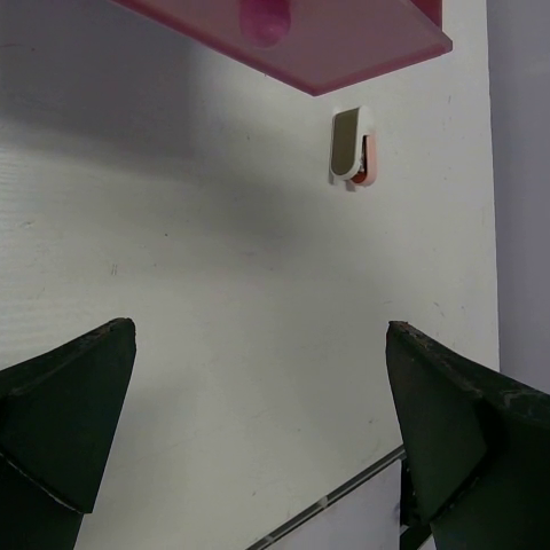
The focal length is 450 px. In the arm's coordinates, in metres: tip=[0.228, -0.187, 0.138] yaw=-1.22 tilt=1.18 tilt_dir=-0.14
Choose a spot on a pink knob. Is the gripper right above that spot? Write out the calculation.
Pink knob: pixel (264, 17)
Going straight down, the gripper lands at: (81, 321)
Gap right in the picture ≈ 0.004 m
Gap up in the picture ≈ 0.113 m
Picture right, in the arm's axes = (cos(yaw), sin(yaw)) = (cos(-1.22), sin(-1.22)) = (0.344, -0.939)
Picture up, in the arm's axes = (-sin(yaw), cos(yaw)) = (0.939, 0.344)
Move = gap right × picture right + gap up × picture up = 0.004 × (0.344, -0.939) + 0.113 × (0.939, 0.344) = (0.107, 0.035) m
New position = tip + move = (0.228, -0.187) + (0.107, 0.035) = (0.335, -0.152) m
Length of the move = √(0.107² + 0.035²) = 0.113 m
Lined up (within 0.02 m)? 0.113 ≥ 0.02, so no
